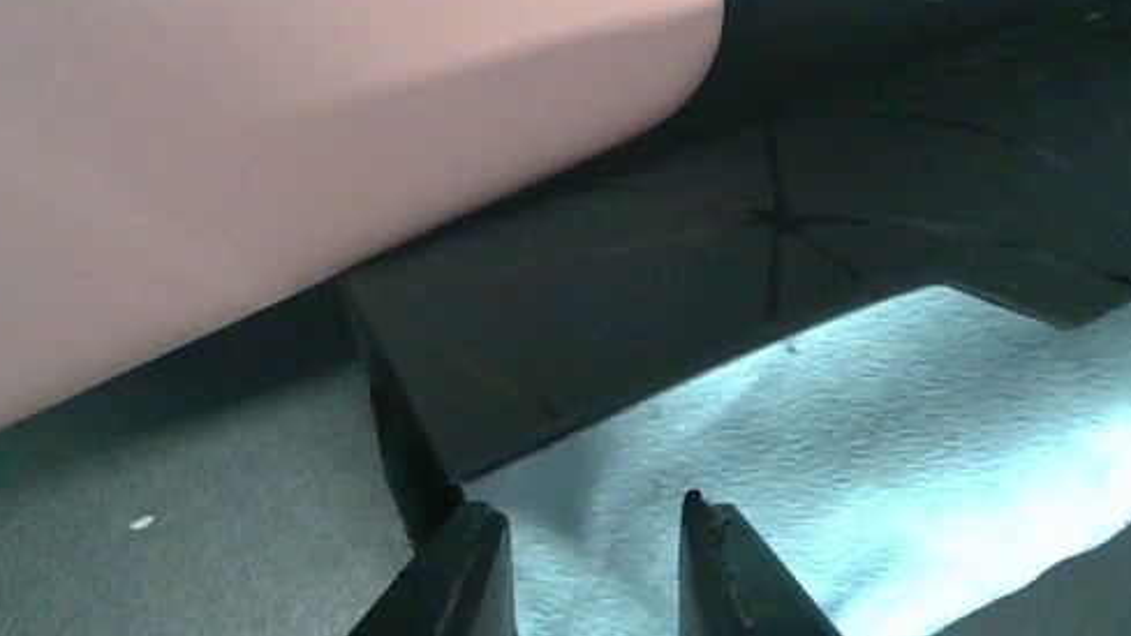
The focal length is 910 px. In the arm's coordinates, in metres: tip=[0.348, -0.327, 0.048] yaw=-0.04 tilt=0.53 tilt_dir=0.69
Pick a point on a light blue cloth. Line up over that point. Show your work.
Light blue cloth: pixel (933, 447)
Spot straight below the gripper: (576, 524)
Offset right in the image ~ 0.047 m
Offset up in the image ~ 0.005 m
Image right, in the arm's axes = (cos(yaw), sin(yaw)) = (cos(-0.04), sin(-0.04)) = (0.999, -0.040)
Image up, in the arm's axes = (-sin(yaw), cos(yaw)) = (0.040, 0.999)
Move = offset right * image right + offset up * image up = 0.047 * (0.999, -0.040) + 0.005 * (0.040, 0.999) = (0.047, 0.003) m
Goal = tip + move = (0.348, -0.327) + (0.047, 0.003) = (0.395, -0.324) m
Distance to move = sqrt(0.047**2 + 0.003**2) = 0.047 m
Lined up already (within 0.02 m)? 0.047 >= 0.02, so no
